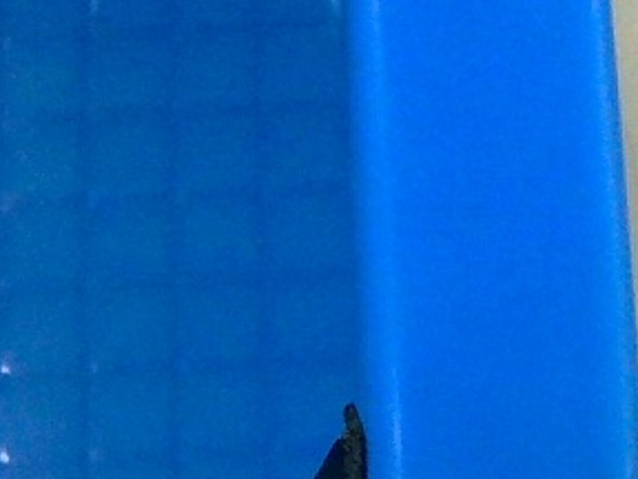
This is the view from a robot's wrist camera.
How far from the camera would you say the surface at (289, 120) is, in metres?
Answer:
Around 0.226 m.
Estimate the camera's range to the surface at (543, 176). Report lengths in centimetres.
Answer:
Roughly 6.4 cm from the viewpoint.
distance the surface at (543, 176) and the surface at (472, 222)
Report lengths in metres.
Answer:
Roughly 0.006 m in a straight line.
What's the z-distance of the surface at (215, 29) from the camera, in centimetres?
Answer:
The camera is 22.8 cm from the surface at (215, 29).
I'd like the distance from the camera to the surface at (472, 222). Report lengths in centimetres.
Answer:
Close to 6.5 cm.
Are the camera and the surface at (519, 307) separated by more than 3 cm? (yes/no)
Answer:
yes
